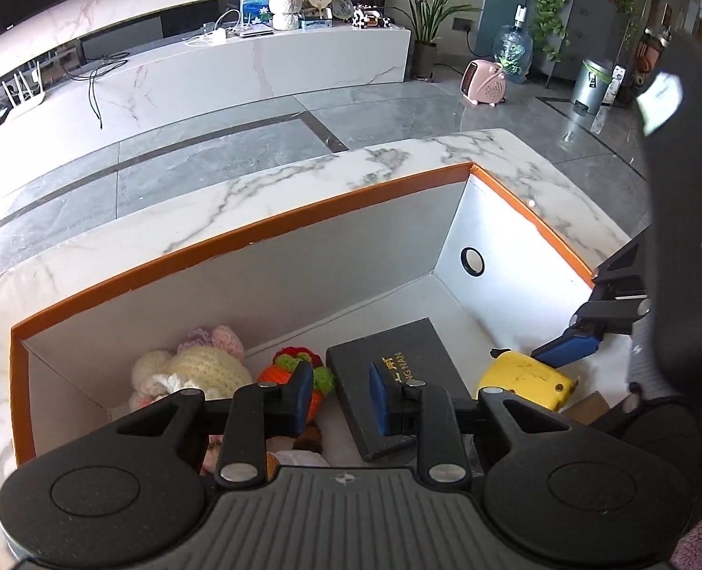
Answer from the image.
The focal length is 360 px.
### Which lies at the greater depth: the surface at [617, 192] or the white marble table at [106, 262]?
surface at [617, 192]

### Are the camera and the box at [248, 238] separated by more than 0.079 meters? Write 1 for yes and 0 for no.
1

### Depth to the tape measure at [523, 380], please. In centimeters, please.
18.2

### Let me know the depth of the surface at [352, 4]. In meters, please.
1.340

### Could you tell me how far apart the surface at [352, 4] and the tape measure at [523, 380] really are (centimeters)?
184.8

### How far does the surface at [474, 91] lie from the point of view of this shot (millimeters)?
1514

